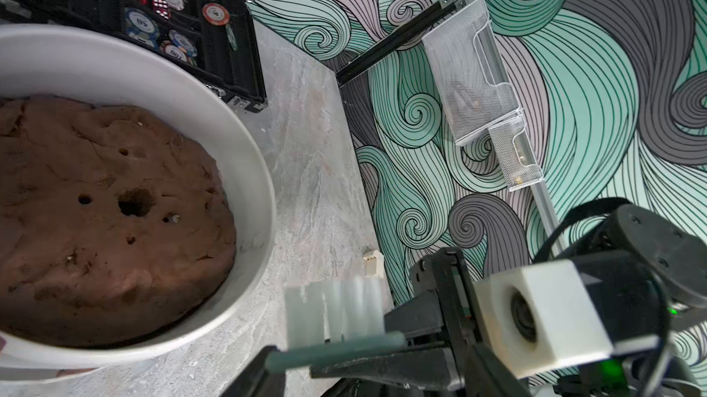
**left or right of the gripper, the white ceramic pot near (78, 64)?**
Left

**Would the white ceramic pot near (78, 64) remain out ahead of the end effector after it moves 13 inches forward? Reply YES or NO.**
NO

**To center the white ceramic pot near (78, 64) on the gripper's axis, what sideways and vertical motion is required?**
Left: 8.1 inches, up: 3.3 inches

